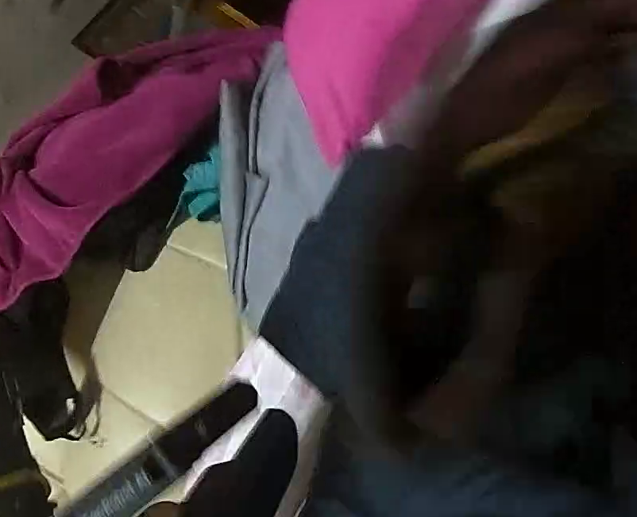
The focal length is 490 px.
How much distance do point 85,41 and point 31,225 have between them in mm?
3781

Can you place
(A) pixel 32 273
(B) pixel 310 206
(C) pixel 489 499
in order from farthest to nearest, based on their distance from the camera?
(A) pixel 32 273 → (B) pixel 310 206 → (C) pixel 489 499

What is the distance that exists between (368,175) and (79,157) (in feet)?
1.77

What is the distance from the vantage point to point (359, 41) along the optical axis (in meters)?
0.40

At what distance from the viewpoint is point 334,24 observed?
420 mm

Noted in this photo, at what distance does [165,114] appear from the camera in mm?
704

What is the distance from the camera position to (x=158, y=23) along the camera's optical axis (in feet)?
12.55

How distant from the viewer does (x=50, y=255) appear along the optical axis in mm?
688

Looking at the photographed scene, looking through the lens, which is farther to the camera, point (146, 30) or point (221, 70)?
point (146, 30)

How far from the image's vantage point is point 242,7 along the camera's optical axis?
924 mm

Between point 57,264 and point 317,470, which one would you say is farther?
point 57,264

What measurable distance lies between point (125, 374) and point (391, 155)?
55.8cm

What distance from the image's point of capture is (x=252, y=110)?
0.71 meters

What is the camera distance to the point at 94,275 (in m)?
0.77

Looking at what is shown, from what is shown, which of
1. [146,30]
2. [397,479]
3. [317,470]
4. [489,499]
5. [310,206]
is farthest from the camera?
[146,30]

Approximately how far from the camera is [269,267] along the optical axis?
2.080 feet

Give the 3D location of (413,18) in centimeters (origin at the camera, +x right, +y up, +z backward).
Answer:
(7.1, 20.7, -37.9)

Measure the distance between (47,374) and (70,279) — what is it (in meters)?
0.17

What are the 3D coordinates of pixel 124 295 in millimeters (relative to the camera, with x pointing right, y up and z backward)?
(-317, -54, -743)

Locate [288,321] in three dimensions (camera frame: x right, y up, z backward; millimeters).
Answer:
(-20, -41, -322)

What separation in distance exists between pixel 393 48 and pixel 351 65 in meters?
0.04

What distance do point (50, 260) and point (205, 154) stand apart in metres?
0.30
